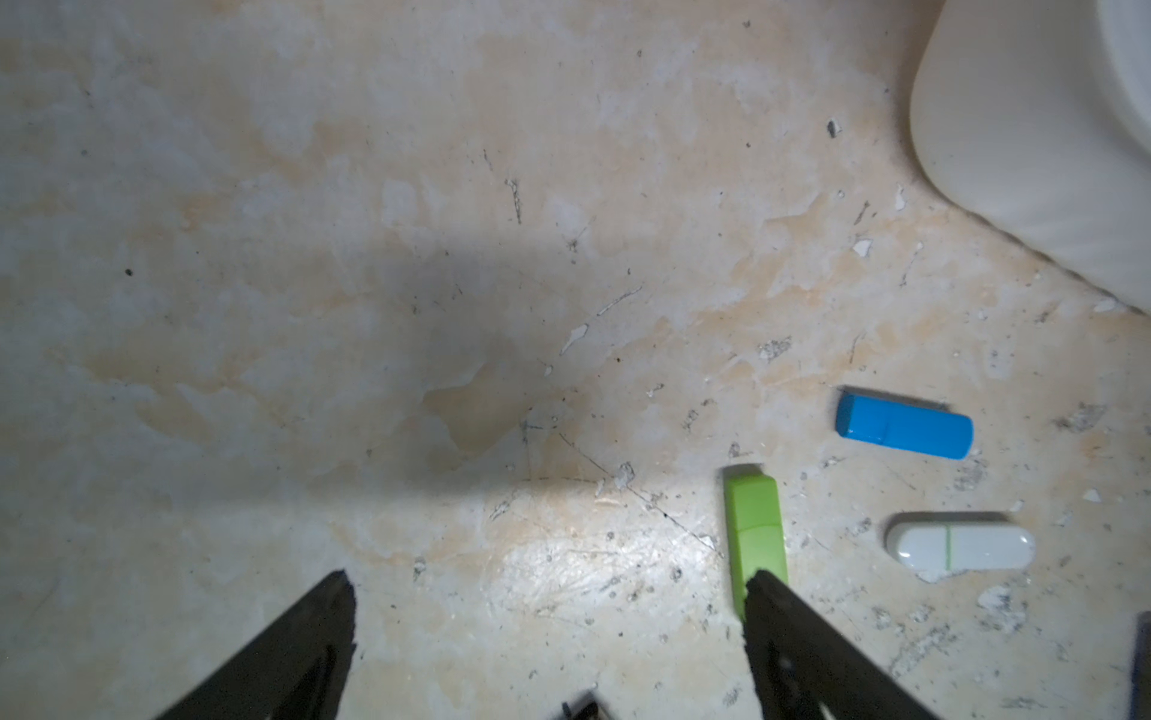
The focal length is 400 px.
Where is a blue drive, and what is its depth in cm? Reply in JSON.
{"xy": [877, 421], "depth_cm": 15.7}
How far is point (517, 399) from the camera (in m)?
0.158
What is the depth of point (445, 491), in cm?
15.7
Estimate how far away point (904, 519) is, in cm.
16.7
